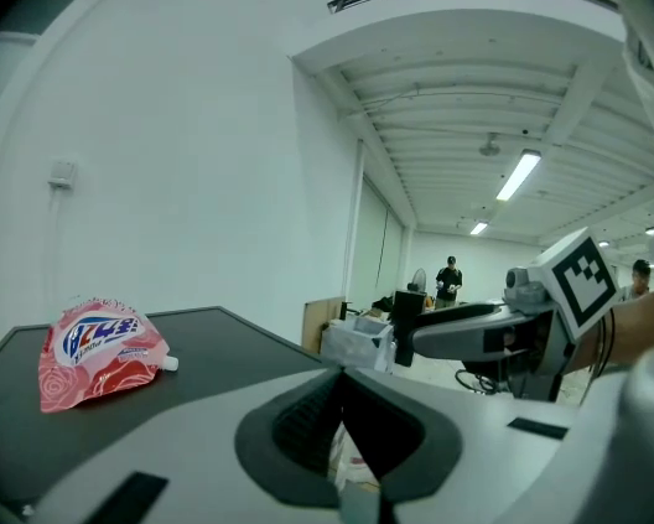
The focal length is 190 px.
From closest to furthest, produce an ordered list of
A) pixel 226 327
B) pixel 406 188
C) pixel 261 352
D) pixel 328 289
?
pixel 261 352
pixel 226 327
pixel 328 289
pixel 406 188

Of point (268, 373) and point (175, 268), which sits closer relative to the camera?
point (268, 373)

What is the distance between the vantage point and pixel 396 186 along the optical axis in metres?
2.967

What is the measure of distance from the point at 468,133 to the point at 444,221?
3.266 m

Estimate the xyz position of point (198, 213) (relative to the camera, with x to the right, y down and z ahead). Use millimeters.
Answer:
(-546, -212, 708)

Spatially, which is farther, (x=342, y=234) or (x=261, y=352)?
(x=342, y=234)

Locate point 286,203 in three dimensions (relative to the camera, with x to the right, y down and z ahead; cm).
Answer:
(-25.1, -36.5, 113.6)

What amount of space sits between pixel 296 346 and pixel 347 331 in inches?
45.00

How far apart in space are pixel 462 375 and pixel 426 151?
3007 millimetres

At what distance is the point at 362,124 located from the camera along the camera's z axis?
1685 millimetres

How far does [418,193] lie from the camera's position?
3367mm

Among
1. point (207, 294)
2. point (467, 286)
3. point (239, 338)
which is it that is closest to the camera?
point (239, 338)

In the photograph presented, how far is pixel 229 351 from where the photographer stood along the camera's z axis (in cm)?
31.3

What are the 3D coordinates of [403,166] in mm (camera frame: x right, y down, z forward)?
(1156, -1491, 2599)

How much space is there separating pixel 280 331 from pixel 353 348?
0.604 m

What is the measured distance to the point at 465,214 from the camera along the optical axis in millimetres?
3660

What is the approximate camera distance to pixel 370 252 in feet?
9.558

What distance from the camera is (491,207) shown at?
2.924 meters

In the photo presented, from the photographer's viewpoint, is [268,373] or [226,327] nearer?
[268,373]

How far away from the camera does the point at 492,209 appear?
3.003m

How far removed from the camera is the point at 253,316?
3.281ft

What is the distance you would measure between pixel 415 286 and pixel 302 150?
301.5cm

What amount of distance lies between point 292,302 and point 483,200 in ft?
12.425
